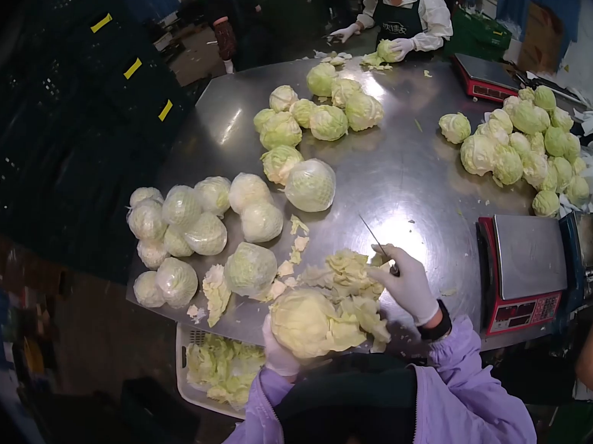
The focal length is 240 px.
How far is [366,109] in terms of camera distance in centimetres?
65.7

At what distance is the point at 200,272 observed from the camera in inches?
28.60

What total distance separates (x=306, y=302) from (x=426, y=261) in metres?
0.39

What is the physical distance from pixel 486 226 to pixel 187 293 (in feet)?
2.79

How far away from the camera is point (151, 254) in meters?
0.66

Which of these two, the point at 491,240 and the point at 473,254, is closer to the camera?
the point at 491,240

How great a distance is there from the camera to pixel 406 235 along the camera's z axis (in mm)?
580

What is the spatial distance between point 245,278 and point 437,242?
50.6 cm

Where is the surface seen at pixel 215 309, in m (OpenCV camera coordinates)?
(-0.228, 0.247, 0.601)

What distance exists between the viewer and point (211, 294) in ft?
2.09

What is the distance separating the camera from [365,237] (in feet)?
1.99

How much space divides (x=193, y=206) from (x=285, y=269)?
0.999 feet

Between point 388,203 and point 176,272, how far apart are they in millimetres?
628

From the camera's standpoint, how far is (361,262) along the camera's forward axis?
1.852 ft

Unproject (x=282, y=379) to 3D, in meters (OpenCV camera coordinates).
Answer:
(-0.026, 0.263, 0.328)

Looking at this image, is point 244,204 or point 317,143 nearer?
point 244,204

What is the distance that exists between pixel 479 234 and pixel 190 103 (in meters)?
1.43

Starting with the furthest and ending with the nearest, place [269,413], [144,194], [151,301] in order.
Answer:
1. [144,194]
2. [151,301]
3. [269,413]

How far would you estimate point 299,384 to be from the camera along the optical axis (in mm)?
305

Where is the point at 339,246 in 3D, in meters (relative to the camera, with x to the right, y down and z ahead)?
(0.114, 0.065, 0.612)

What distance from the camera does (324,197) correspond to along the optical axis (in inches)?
23.46

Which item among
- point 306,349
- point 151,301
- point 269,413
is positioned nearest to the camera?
point 269,413

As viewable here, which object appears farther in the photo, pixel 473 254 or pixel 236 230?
pixel 236 230
